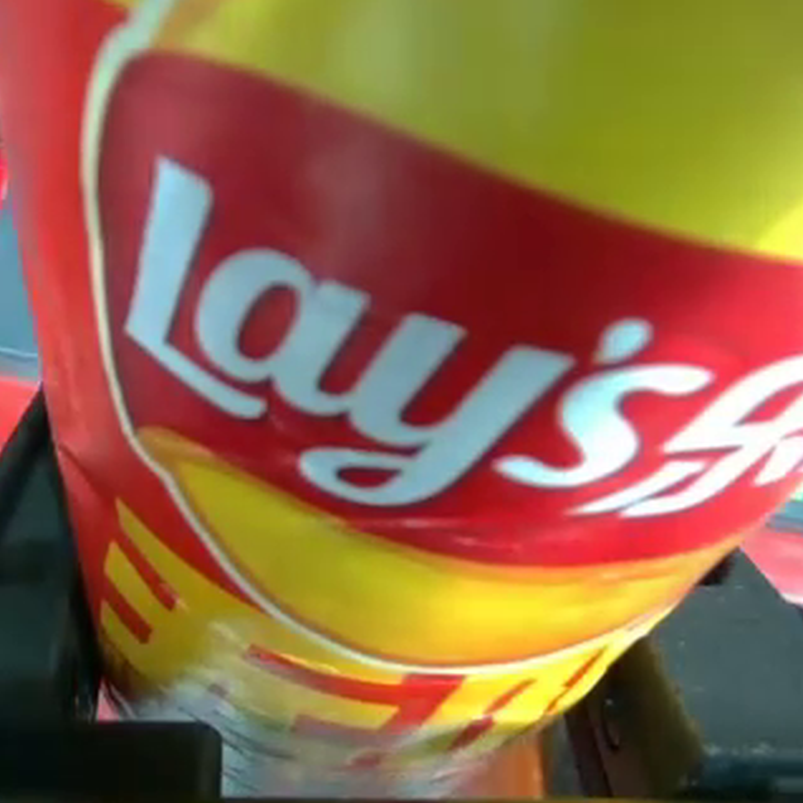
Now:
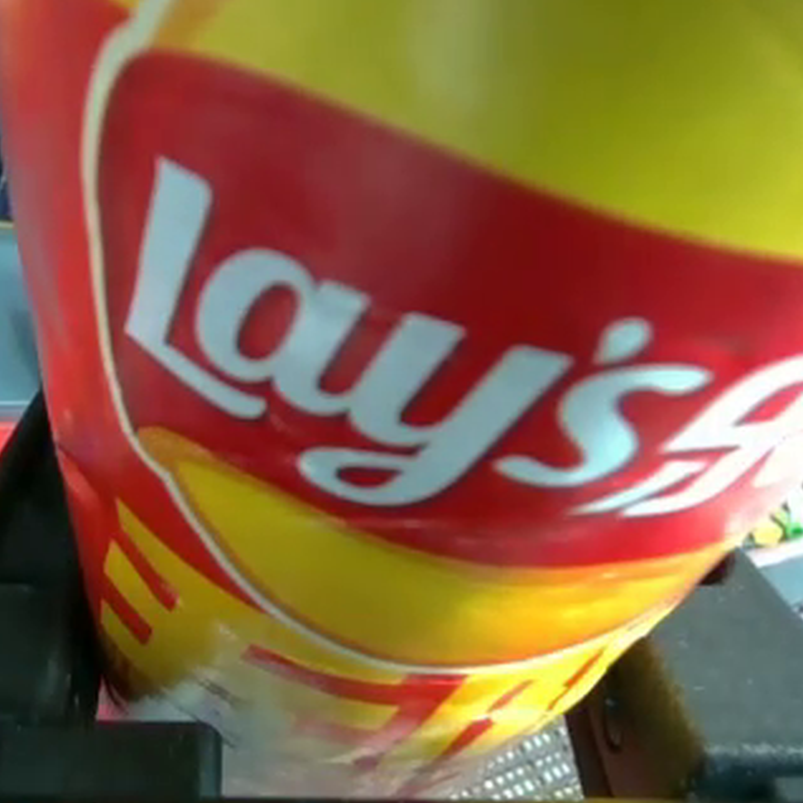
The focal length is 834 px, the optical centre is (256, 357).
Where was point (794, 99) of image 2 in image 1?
moved
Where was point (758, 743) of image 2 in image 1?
moved
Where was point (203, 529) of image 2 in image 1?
on the gripper
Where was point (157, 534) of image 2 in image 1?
on the gripper
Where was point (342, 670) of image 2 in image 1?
moved
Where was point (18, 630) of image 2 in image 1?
on the gripper
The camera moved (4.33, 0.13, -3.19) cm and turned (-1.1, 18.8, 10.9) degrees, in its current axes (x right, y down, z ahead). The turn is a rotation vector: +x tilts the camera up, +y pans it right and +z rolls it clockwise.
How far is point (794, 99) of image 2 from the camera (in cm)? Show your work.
Match in image 1: it moved, so can't triangulate
Depth ≈ 3.5 cm
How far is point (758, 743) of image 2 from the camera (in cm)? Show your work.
Match in image 1: it moved, so can't triangulate
Depth ≈ 7.2 cm
